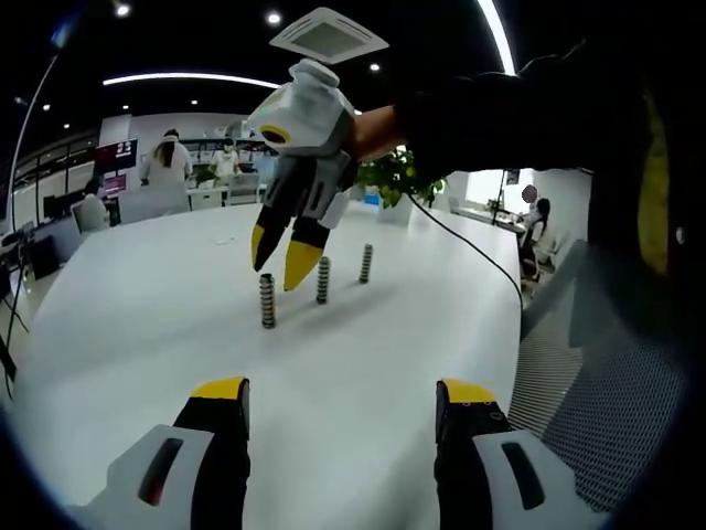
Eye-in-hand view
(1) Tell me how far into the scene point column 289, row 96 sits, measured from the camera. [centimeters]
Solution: Approximately 13.5 centimeters.
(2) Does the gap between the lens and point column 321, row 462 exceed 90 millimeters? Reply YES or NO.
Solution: YES
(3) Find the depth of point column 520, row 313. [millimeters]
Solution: Point column 520, row 313 sits about 314 millimeters away.
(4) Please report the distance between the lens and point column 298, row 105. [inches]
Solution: 5.4 inches or so.
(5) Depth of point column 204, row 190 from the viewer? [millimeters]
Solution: Point column 204, row 190 sits about 2322 millimeters away.
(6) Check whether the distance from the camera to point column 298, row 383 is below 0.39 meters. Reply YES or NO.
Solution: YES
